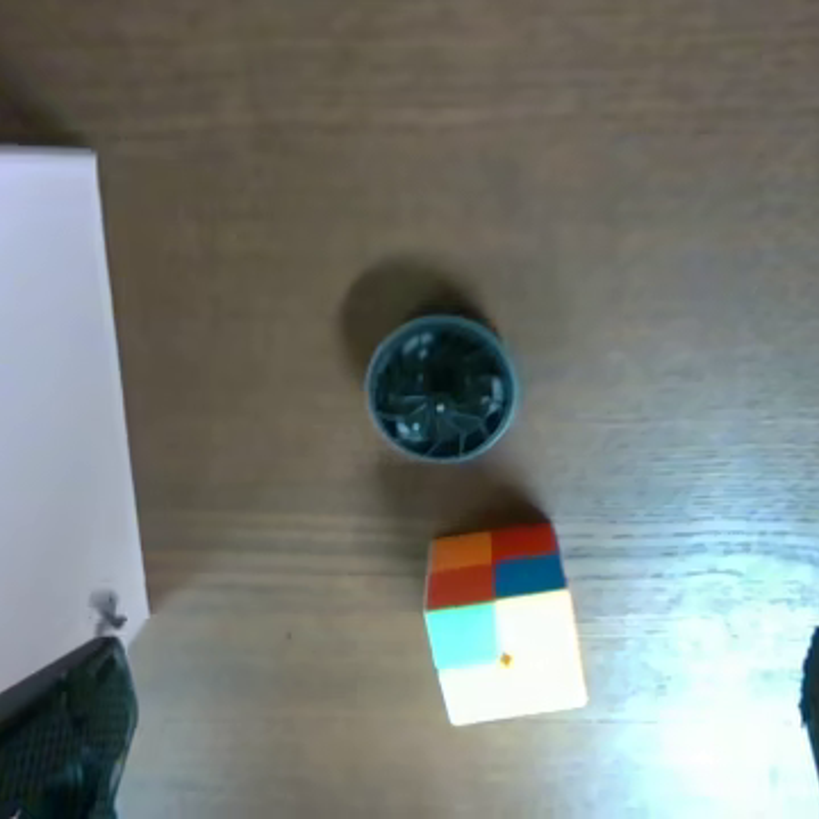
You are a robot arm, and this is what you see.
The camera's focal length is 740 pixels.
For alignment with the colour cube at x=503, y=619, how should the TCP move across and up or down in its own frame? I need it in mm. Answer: Right: 18 millimetres; down: 100 millimetres
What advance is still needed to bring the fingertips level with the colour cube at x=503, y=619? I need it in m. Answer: Approx. 0.128 metres
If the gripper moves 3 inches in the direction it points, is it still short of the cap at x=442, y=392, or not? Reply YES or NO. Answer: YES
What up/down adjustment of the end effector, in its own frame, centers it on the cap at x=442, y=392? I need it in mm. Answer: Down: 29 millimetres
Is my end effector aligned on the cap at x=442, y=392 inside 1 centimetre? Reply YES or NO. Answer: NO
